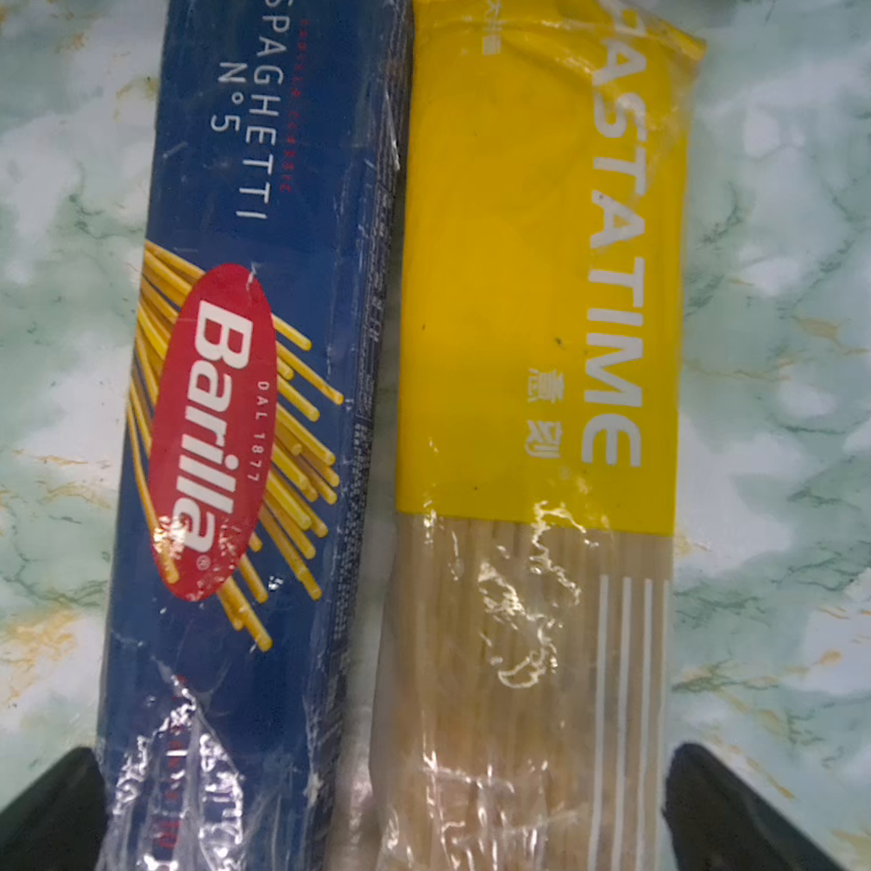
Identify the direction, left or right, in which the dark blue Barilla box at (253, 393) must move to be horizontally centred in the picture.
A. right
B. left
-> A
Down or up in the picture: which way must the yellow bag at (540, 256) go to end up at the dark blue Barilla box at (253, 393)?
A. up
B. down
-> B
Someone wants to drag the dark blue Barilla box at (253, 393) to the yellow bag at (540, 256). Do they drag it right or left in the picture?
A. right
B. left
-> A
